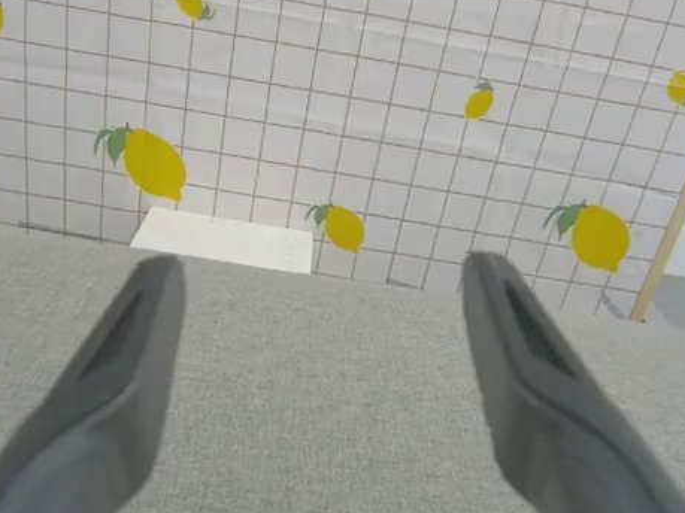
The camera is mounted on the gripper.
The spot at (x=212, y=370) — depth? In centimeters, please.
about 34.6 cm
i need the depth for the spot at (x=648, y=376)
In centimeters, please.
about 41.3 cm
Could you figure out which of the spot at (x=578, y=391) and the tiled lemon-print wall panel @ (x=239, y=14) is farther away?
the tiled lemon-print wall panel @ (x=239, y=14)
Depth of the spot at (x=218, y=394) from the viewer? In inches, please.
about 13.0 in
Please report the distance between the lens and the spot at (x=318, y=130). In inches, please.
about 36.0 in
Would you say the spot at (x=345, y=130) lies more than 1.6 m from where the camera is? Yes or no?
no
